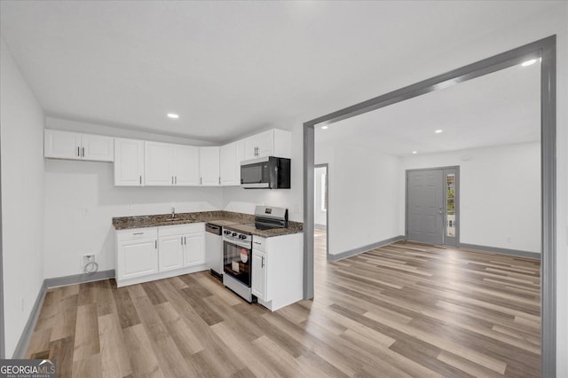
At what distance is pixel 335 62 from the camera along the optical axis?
213cm

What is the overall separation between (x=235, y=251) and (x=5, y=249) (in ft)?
7.36

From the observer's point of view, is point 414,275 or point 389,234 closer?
point 414,275

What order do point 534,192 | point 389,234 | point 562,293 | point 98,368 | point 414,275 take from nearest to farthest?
point 562,293 → point 98,368 → point 414,275 → point 534,192 → point 389,234

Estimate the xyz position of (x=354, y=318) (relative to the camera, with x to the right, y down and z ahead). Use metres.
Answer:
(0.81, 1.49, 2.83)

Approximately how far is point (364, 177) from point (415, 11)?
4796mm

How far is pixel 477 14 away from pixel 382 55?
63cm

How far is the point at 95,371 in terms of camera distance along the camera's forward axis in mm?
1995

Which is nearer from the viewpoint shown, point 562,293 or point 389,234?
point 562,293

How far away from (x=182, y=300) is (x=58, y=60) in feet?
9.48

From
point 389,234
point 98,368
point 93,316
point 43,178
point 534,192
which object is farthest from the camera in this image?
point 389,234

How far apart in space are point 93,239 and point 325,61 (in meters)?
4.34

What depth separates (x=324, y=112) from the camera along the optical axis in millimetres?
3111

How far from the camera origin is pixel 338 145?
539cm

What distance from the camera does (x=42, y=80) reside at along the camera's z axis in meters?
2.43

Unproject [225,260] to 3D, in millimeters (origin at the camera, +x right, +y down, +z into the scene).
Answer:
(-897, 1102, 3803)

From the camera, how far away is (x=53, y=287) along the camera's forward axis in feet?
12.0

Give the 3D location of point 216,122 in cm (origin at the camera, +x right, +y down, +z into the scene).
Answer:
(-106, -105, 386)

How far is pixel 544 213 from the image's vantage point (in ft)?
4.95

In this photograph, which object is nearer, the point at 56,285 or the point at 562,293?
the point at 562,293

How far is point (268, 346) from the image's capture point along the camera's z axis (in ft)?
7.60

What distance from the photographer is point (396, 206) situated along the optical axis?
23.8ft

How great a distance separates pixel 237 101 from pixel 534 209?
665cm
